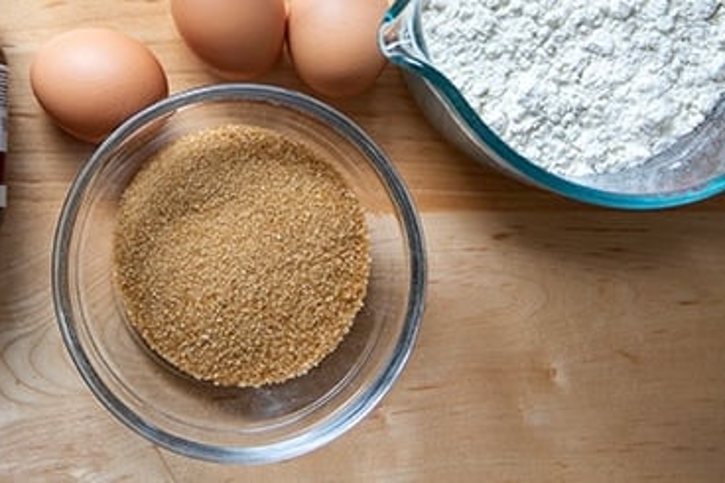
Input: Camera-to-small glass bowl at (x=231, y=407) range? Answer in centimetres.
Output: 69.0
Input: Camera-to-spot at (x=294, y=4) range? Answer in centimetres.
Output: 68.1
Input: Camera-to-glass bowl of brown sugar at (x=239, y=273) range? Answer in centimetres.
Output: 67.0
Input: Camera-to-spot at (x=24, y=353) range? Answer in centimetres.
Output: 69.6
